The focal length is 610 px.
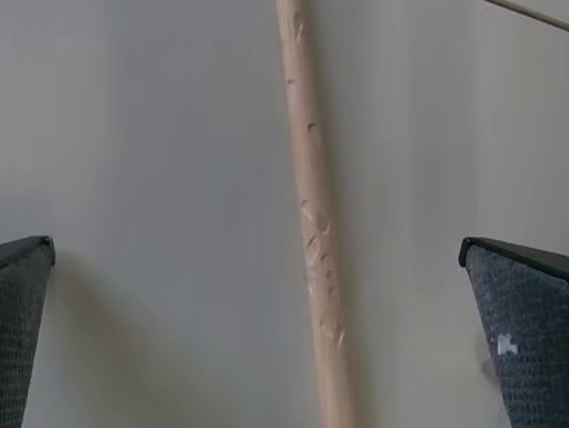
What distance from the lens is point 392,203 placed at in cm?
13.3

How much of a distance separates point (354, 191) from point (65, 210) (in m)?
0.058

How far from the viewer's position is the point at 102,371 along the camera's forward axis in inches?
4.06

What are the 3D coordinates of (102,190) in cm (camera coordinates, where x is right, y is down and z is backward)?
(-3.2, -0.4, -10.5)

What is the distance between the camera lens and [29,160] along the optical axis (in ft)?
0.329

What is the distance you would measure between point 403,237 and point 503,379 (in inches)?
1.65

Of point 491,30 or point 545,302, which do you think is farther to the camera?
point 491,30

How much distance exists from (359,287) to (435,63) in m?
0.054

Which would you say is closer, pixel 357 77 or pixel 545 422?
pixel 545 422

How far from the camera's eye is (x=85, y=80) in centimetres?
10.5

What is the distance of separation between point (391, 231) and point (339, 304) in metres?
0.020

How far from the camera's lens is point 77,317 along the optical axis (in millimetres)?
102

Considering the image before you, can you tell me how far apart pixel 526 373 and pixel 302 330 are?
0.044 metres

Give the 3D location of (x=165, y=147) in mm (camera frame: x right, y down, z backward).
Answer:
(-22, -12, -111)

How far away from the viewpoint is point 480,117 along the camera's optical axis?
0.146 metres

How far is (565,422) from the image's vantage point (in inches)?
3.14

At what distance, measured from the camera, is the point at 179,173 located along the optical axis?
11.2 cm

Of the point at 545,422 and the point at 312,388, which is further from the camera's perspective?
the point at 312,388

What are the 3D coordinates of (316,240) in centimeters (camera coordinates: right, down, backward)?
(0.6, 0.5, -12.3)

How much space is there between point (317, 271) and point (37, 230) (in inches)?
2.13

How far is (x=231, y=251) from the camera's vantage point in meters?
0.115
